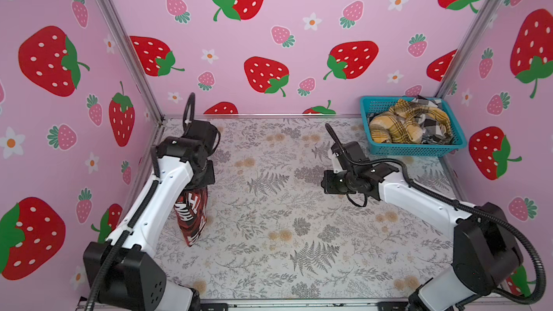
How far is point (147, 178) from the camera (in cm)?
105.6
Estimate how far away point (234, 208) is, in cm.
96.6
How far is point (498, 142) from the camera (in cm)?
87.1
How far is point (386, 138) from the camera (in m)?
1.029
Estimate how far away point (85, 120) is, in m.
0.823
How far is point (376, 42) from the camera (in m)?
1.013
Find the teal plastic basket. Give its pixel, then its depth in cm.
(394, 123), 106.1 cm
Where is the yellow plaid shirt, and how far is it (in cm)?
(405, 123), 107.6 cm
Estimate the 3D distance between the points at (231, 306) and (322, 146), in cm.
64.0
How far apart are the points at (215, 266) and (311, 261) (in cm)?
29.0
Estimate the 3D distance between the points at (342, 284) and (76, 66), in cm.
96.1
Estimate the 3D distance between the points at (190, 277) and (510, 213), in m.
0.952
